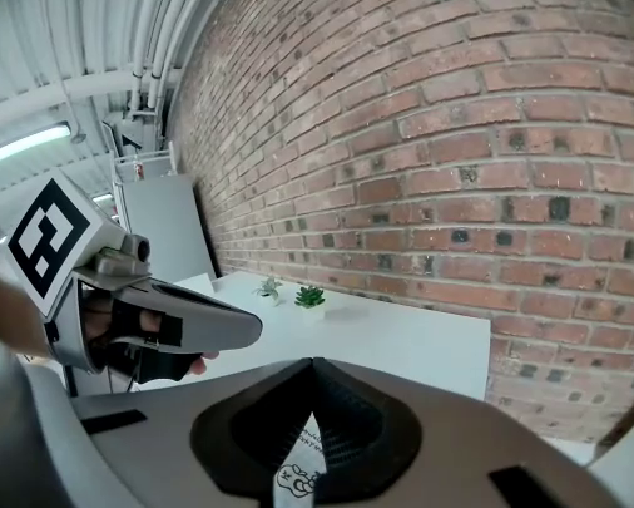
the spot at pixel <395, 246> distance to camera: 43.1 centimetres
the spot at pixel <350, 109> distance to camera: 40.0 centimetres
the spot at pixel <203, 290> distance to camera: 78.2 centimetres
